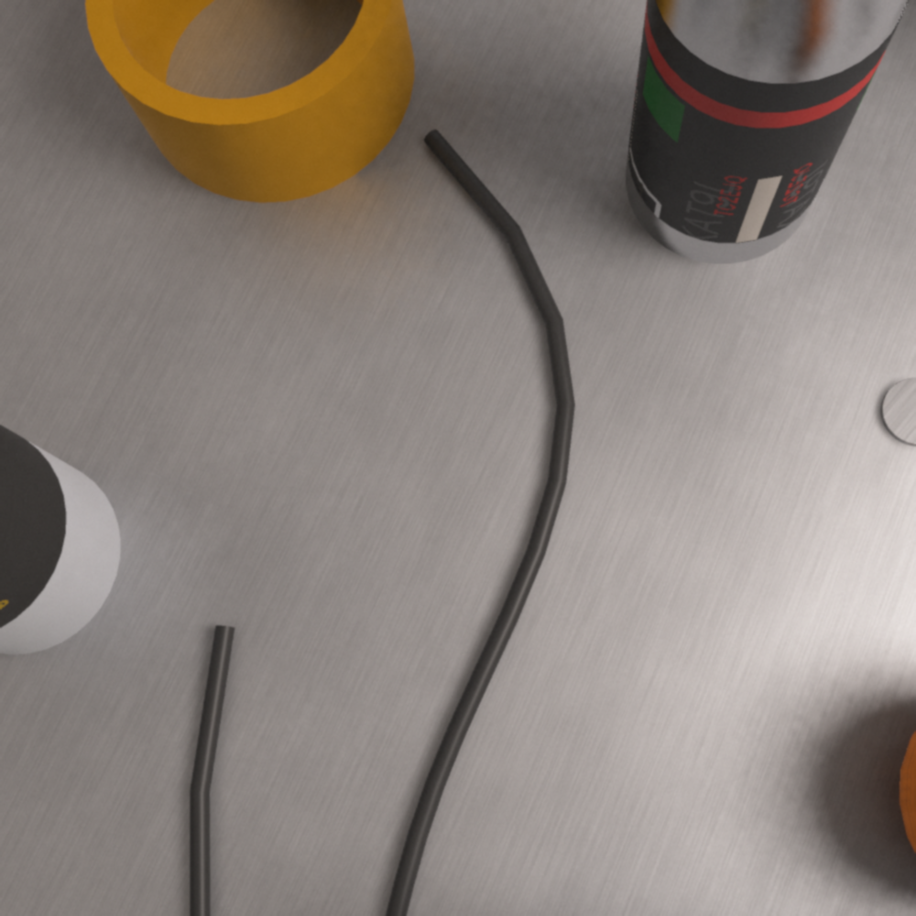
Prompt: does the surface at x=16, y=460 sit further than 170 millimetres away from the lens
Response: yes

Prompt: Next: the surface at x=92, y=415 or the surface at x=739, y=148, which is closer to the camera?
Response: the surface at x=739, y=148

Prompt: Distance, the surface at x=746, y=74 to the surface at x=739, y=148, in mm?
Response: about 31 millimetres

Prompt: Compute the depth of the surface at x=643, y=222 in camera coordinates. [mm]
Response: about 354 millimetres

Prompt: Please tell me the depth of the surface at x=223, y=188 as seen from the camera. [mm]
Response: about 365 millimetres

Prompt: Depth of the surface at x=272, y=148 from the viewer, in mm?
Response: about 338 millimetres

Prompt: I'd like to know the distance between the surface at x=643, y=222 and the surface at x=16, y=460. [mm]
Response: about 195 millimetres

